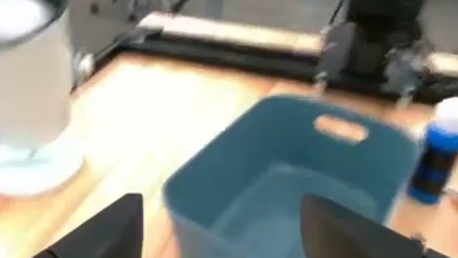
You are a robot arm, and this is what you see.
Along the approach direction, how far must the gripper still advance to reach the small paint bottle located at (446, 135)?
The small paint bottle located at (446, 135): 0.262 m.
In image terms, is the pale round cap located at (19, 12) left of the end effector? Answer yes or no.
Yes
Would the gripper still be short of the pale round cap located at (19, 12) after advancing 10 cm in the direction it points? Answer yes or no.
Yes
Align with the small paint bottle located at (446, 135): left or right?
The small paint bottle located at (446, 135)? right.
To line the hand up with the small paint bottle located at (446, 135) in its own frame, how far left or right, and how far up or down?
It's 0.215 m to the right and 0.070 m down.
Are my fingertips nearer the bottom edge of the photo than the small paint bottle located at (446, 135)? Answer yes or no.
Yes.
